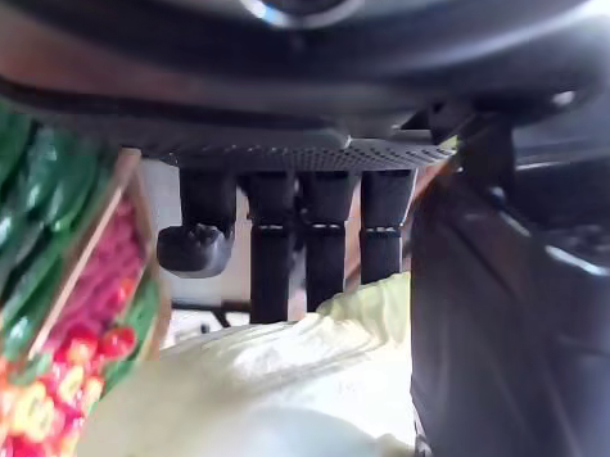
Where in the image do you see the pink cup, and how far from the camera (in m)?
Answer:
The camera can't see the pink cup from here.
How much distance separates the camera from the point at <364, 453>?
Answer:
About 0.079 m.
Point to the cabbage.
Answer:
<245, 422>
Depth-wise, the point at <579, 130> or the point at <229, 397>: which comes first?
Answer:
I'd say the point at <579, 130>.
